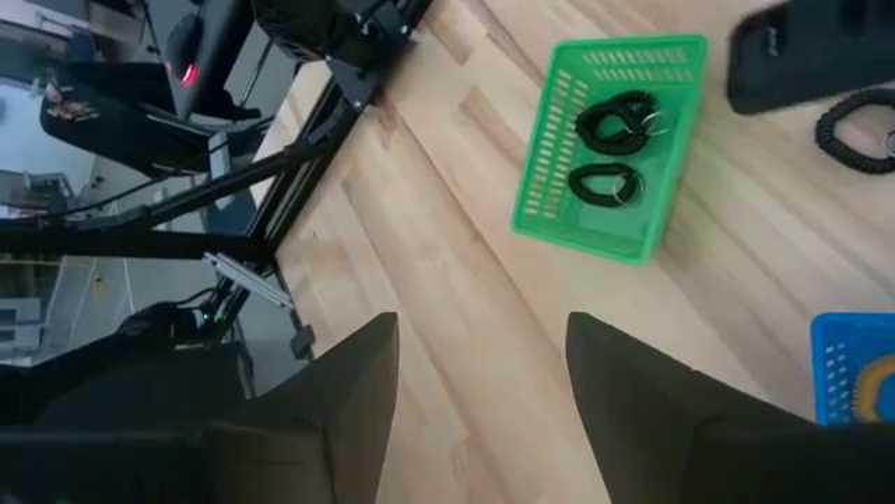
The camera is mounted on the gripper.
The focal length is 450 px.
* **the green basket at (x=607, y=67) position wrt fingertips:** right by 4.6 inches; up by 2.7 inches; forward by 11.2 inches
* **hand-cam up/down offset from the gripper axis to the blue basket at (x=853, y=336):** down by 3.2 inches
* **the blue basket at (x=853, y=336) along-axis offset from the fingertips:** 5.2 inches
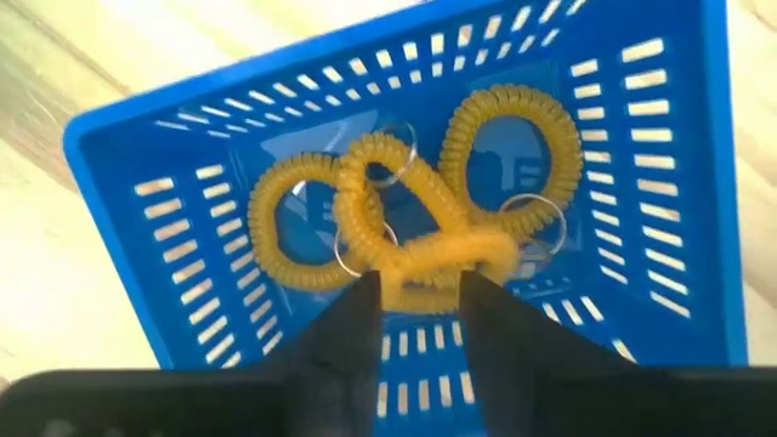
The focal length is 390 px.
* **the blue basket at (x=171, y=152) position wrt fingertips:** left by 3.0 inches; up by 1.3 inches; forward by 1.0 inches
